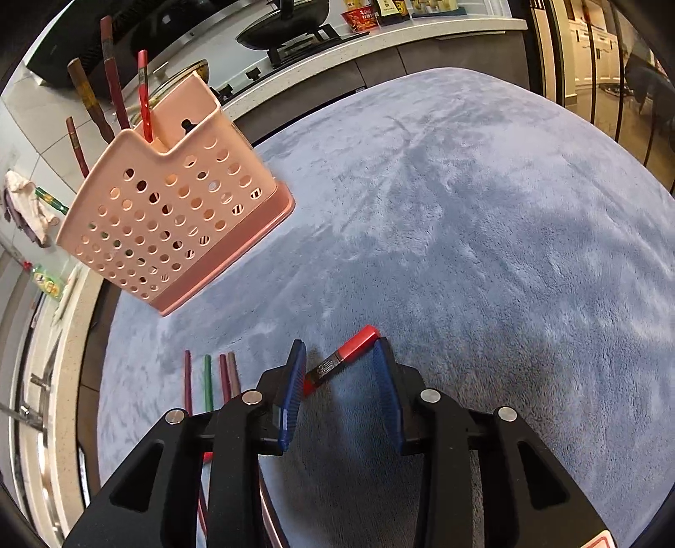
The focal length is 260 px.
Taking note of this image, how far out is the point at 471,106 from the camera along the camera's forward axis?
0.631 ft

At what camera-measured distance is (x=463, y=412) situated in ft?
0.221

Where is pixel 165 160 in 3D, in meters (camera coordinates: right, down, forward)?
(-0.117, -0.082, 0.133)

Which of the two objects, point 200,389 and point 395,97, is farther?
point 395,97

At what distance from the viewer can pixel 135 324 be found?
0.256m

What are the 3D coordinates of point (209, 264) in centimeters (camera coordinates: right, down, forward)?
(-11.2, -1.6, 20.7)

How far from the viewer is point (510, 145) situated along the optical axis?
0.483 ft

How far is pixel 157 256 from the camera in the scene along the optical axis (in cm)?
17.9

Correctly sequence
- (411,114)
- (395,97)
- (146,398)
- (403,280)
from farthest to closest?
(395,97) > (411,114) > (146,398) > (403,280)

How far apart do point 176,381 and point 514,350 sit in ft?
0.745

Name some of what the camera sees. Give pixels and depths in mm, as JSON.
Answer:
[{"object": "red chopstick", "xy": [346, 358], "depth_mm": 121}]

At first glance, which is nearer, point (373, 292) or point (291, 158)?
point (373, 292)

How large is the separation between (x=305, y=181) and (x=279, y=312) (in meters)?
0.130

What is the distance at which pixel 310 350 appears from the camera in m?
0.137

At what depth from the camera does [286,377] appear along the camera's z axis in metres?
0.092

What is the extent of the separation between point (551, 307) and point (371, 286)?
9.5cm

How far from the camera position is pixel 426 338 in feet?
0.372

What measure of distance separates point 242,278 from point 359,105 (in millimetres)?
260
